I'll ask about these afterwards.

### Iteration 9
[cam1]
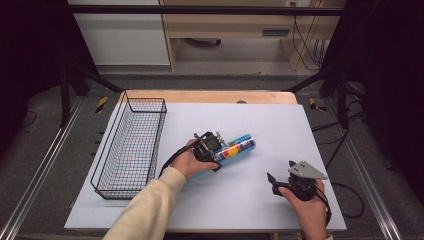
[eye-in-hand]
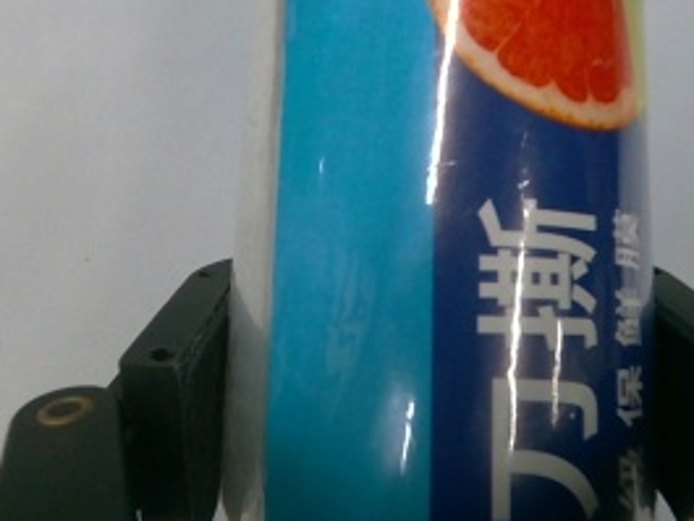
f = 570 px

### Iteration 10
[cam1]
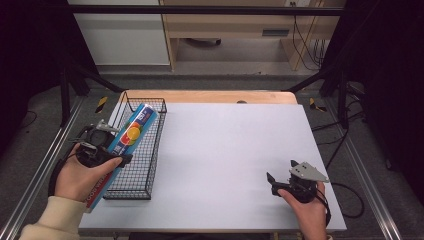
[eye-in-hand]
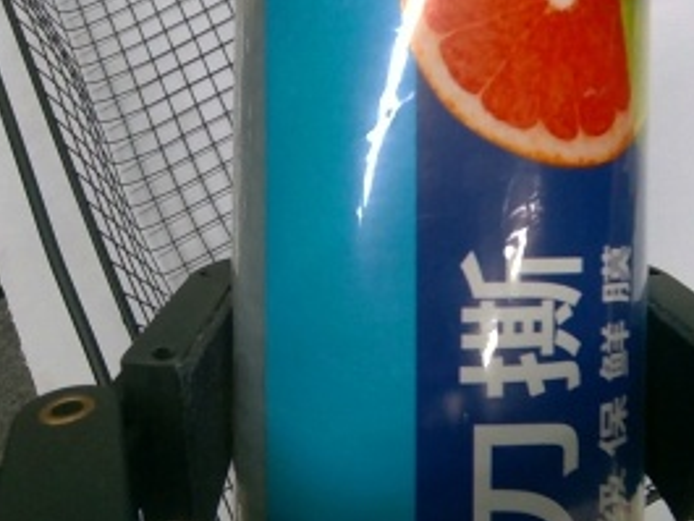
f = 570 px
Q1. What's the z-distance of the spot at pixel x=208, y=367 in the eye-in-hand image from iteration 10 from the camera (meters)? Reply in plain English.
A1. Close to 0.074 meters.

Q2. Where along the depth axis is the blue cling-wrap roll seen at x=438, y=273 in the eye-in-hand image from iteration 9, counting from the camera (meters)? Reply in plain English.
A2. Estimated at 0.062 meters.

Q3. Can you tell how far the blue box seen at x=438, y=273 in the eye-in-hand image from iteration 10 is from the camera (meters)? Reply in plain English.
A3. The blue box seen at x=438, y=273 in the eye-in-hand image from iteration 10 sits about 0.062 meters away.

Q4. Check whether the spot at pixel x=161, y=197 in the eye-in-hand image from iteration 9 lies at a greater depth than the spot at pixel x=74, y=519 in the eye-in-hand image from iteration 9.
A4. Yes

